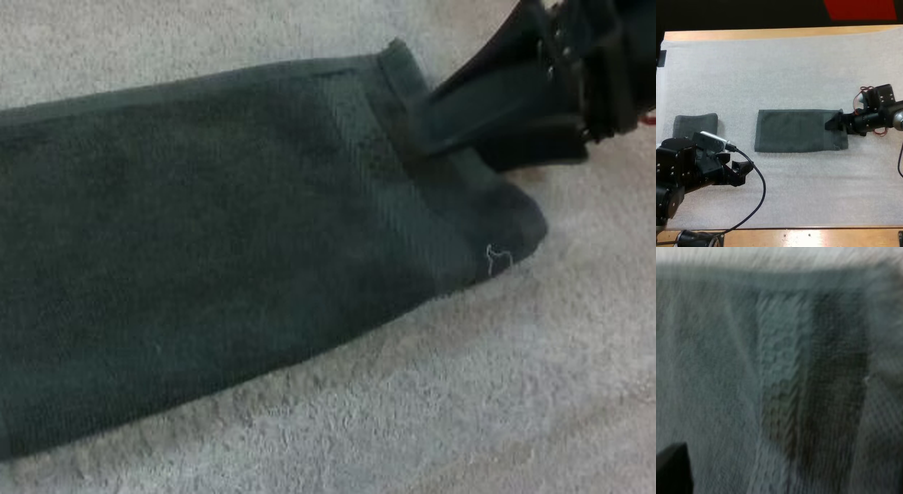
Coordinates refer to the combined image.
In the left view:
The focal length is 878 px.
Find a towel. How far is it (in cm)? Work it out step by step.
Pixel: (194, 239)
Edges: (164, 85), (261, 375)
Span in the image = √((261 − 164)² + (375 − 85)²) = 306 px
Actual span ≈ 14.4 cm
Depth = focal length × actual span ÷ span in the image = 878 × 14.4 ÷ 306 = 41.3 cm
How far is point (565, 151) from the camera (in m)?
0.41
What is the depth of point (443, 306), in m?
0.45
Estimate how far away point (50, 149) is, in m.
0.37
